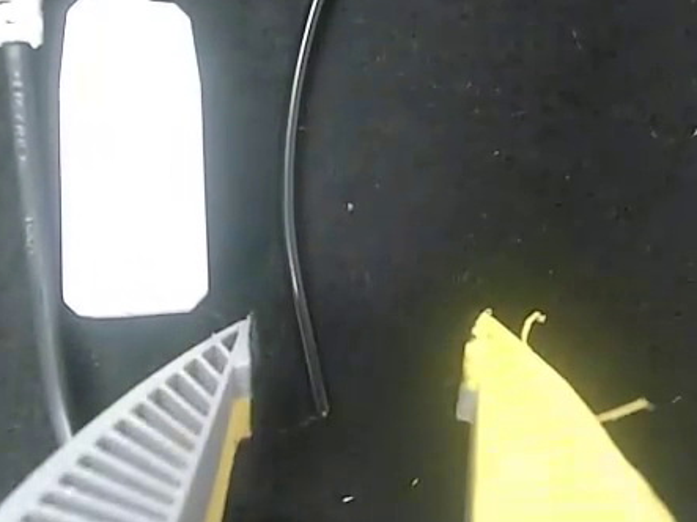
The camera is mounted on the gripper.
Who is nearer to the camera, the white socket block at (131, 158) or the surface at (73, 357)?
white socket block at (131, 158)

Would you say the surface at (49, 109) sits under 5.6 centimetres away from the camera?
No

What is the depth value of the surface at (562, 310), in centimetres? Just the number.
15.5

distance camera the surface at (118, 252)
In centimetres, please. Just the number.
11.4

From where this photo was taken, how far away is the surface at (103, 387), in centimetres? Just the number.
13.7

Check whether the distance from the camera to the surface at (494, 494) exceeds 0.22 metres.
No

